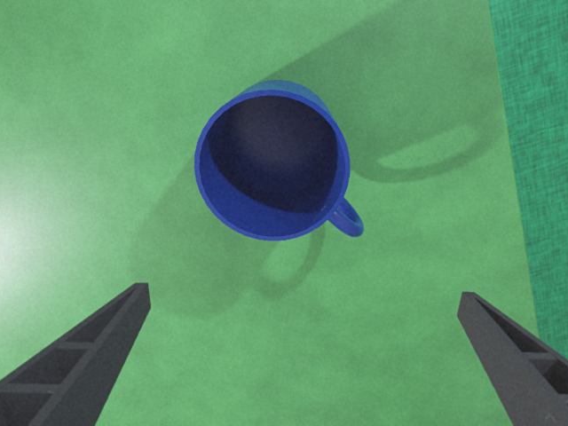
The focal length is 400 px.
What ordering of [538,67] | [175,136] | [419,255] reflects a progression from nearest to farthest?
[175,136] → [419,255] → [538,67]

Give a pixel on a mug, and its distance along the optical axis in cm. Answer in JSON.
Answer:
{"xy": [275, 164], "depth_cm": 32.0}

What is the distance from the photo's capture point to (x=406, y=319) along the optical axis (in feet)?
1.233

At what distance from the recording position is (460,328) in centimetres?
37.8

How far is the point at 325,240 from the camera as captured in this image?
1.141 ft

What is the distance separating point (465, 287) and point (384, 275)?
7.6cm

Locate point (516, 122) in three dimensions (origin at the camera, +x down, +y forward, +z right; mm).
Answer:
(-221, 965, 572)

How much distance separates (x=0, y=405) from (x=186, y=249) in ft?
0.939

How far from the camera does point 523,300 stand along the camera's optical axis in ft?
1.197

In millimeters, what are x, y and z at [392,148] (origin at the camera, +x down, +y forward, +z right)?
(-51, 317, 86)

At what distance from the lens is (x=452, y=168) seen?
321 mm

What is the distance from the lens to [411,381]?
0.403m

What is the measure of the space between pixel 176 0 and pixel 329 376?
35.5 centimetres

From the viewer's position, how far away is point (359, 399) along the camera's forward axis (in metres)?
0.413

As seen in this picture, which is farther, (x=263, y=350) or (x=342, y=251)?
(x=263, y=350)

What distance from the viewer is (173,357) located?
39.8 centimetres

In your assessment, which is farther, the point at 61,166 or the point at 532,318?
the point at 532,318

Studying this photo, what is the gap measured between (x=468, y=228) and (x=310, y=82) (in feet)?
0.595
